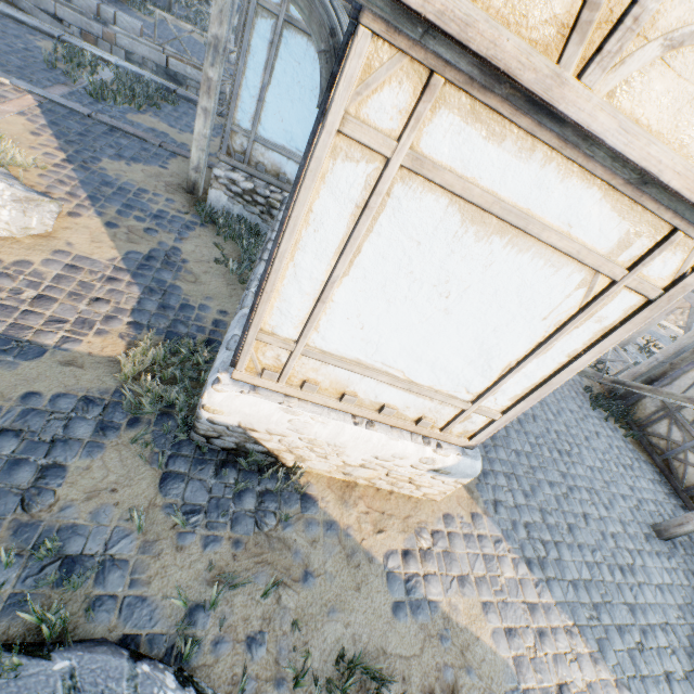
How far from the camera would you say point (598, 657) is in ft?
14.0

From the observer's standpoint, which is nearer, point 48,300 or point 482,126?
point 482,126

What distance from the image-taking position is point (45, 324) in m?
4.07

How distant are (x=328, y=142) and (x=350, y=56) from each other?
16.1 inches

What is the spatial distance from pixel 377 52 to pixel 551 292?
6.77 ft

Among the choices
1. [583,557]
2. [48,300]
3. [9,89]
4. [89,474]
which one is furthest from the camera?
[9,89]

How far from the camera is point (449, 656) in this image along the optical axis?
3.57 m

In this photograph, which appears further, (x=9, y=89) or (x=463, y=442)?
(x=9, y=89)

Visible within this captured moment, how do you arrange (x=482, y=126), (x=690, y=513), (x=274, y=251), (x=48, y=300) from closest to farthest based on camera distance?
(x=482, y=126) < (x=274, y=251) < (x=48, y=300) < (x=690, y=513)

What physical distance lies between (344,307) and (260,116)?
524cm

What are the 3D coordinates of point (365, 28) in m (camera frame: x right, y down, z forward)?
(0.09, -1.55, 1.69)

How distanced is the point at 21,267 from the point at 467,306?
5.44 meters

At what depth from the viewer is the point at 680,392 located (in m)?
8.15

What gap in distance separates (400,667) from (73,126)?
34.3 feet

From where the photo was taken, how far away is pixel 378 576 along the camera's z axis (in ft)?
12.5

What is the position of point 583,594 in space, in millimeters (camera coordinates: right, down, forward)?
(3286, 3436, 4812)

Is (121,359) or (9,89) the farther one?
(9,89)

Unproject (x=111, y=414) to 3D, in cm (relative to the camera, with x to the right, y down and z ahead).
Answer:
(-253, 73, 372)

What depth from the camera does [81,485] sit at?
10.5 feet

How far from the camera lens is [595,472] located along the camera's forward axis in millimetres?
6926

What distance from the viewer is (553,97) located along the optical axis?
170 centimetres

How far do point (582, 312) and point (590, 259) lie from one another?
1.66 feet

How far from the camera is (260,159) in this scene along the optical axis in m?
6.68
